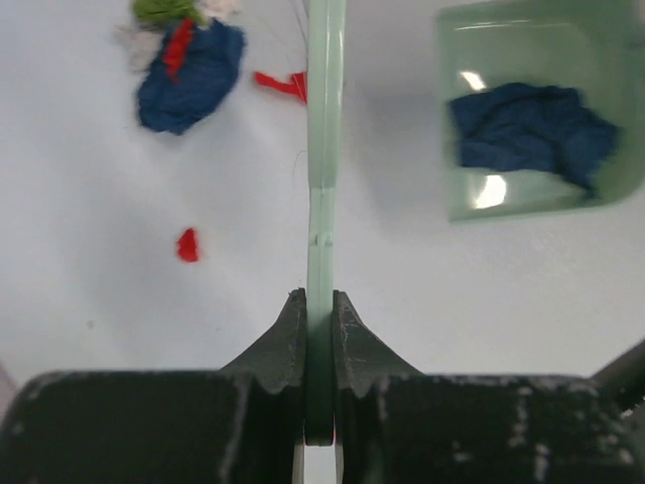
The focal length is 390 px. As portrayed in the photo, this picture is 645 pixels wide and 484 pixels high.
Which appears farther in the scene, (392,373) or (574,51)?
(574,51)

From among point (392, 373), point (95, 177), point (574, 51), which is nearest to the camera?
point (392, 373)

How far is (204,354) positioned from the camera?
0.39m

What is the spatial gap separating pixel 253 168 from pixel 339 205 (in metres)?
0.09

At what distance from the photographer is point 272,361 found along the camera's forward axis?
0.08 meters

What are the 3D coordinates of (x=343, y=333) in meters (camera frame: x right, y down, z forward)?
(0.004, 0.022, 0.100)

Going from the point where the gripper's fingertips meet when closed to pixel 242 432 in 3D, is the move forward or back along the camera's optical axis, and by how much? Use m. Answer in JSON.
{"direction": "back", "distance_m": 0.117}

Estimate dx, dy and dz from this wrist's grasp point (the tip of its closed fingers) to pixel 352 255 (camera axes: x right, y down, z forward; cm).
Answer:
(2.7, -0.8, 22.5)

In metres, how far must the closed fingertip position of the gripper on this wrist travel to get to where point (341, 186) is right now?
0.24

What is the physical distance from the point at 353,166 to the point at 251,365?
31.1 centimetres

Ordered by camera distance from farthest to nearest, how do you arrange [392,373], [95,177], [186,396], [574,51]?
[95,177], [574,51], [392,373], [186,396]

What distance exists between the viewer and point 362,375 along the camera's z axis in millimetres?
73

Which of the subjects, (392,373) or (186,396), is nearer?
(186,396)

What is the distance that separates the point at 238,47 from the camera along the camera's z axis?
1.220 ft

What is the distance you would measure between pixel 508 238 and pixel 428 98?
0.492ft

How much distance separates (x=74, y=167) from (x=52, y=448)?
0.45 metres

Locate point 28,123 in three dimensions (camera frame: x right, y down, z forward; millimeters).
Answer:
(-306, -125, 401)

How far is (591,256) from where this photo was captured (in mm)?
355

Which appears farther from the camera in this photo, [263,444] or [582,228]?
[582,228]

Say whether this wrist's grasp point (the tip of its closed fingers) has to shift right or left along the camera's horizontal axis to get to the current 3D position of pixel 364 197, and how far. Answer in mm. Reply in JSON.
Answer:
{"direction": "right", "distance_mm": 38}

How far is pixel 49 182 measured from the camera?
40.0 centimetres

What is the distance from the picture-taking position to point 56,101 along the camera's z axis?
399 millimetres

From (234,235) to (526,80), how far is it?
306mm

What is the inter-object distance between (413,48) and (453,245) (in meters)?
0.19

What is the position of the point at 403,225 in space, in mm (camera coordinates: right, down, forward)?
(73, -19, 370)

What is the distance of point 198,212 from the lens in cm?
38.7

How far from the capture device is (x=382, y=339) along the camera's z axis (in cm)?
37.2
